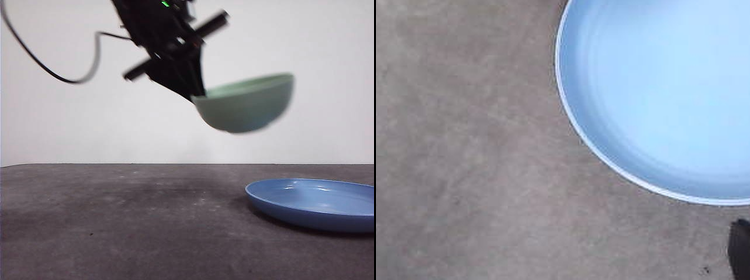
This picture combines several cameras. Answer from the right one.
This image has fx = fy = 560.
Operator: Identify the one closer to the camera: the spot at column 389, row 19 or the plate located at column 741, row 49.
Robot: plate located at column 741, row 49
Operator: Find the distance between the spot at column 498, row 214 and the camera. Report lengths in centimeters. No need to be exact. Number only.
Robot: 37
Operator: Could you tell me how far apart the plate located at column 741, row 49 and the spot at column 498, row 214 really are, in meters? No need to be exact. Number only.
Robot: 0.18
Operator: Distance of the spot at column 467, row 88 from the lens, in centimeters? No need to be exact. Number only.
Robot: 40
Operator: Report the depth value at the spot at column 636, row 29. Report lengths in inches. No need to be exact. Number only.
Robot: 15
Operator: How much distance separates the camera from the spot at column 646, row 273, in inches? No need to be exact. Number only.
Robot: 13
